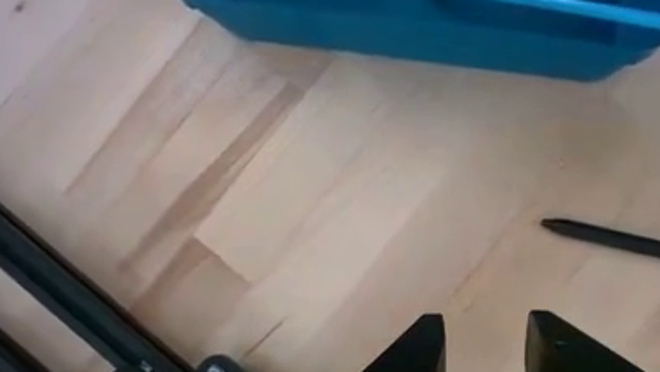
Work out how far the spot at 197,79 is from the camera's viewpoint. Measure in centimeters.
approx. 36.1 cm
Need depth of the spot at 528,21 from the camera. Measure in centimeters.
approx. 32.8 cm
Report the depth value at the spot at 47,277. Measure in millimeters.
approx. 339 mm
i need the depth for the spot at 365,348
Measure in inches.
approx. 12.5 in
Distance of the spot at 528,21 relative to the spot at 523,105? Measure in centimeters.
approx. 5.0 cm
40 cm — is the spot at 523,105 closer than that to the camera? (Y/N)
Y
